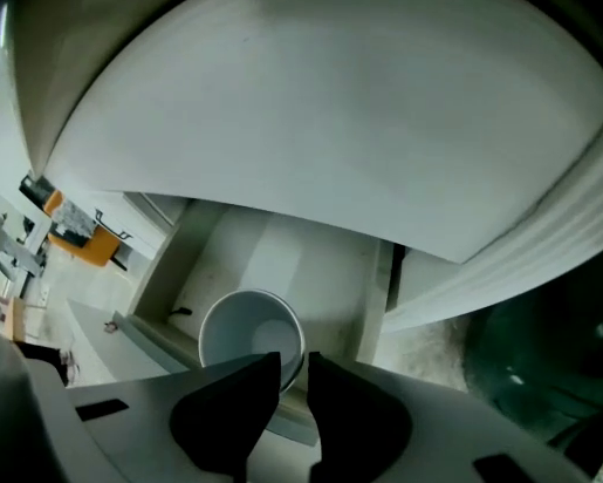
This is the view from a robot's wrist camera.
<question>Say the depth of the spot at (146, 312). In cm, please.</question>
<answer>The camera is separated from the spot at (146, 312) by 15.4 centimeters.</answer>
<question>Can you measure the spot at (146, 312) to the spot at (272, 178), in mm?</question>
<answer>The distance from the spot at (146, 312) to the spot at (272, 178) is 215 millimeters.</answer>
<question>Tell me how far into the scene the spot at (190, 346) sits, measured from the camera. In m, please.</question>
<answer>The z-distance from the camera to the spot at (190, 346) is 0.152 meters.</answer>
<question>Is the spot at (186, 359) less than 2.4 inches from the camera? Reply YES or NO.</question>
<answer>NO</answer>
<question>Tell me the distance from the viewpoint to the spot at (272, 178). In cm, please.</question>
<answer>The estimated depth of the spot at (272, 178) from the camera is 7.5 centimeters.</answer>
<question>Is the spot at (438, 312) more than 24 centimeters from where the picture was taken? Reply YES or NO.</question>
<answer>NO</answer>
